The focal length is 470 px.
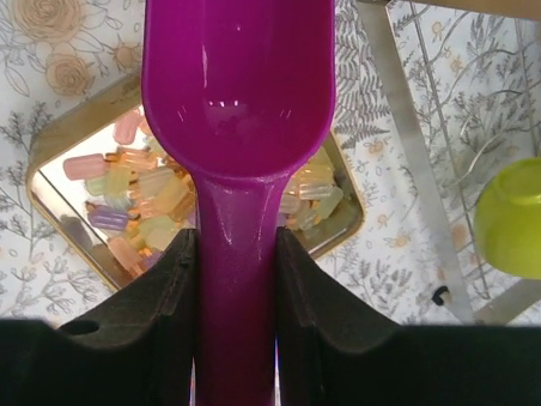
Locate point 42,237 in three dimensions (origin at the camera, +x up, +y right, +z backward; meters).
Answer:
(-0.025, -0.167, -0.336)

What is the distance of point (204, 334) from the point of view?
4.87 inches

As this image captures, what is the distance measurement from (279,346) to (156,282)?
36 mm

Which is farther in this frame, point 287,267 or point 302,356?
point 287,267

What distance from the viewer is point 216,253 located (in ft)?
0.409

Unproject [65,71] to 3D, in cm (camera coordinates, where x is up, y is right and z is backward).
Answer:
(8.4, -13.1, -28.7)

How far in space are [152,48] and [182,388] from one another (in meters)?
0.088

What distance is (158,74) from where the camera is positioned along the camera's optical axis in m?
0.127

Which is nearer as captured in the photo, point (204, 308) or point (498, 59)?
point (204, 308)

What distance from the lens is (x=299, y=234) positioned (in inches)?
15.61

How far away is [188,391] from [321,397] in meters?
0.055

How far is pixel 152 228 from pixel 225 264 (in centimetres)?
23.7

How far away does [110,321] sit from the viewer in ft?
0.246

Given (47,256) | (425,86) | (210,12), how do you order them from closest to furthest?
1. (210,12)
2. (47,256)
3. (425,86)

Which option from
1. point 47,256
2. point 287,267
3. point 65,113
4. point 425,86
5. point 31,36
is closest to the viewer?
point 287,267

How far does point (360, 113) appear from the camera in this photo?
38.9cm

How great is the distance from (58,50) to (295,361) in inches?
10.59

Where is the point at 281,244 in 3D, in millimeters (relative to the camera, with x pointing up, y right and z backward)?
(-11, 3, -124)

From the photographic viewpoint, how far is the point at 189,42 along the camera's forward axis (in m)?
0.131

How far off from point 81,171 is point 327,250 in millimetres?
191

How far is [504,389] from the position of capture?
33 millimetres

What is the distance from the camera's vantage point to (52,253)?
0.344 m

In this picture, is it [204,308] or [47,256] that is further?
[47,256]
